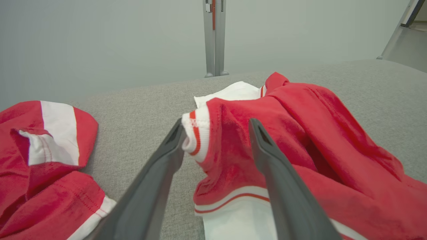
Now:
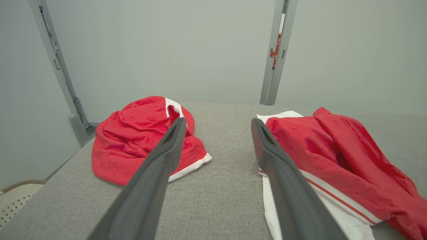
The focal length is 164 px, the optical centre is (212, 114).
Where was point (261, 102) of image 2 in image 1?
[208, 71]
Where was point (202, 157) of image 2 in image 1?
[98, 207]
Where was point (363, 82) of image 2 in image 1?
[310, 31]
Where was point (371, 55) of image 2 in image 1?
out of view
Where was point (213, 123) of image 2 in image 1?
[130, 125]
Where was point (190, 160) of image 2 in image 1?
[69, 226]
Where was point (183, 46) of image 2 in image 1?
[83, 11]
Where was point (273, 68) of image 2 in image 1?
[213, 28]
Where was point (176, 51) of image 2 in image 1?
[75, 20]
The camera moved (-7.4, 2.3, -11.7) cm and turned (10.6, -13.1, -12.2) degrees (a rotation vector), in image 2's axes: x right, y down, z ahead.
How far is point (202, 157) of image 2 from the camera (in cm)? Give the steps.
Match in image 1: (98, 207)
Lens distortion: too large to triangulate
Depth ~ 27.1 cm
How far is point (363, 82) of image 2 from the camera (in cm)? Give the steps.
Match in image 1: (310, 31)
Lens distortion: too large to triangulate
Depth ~ 72.7 cm
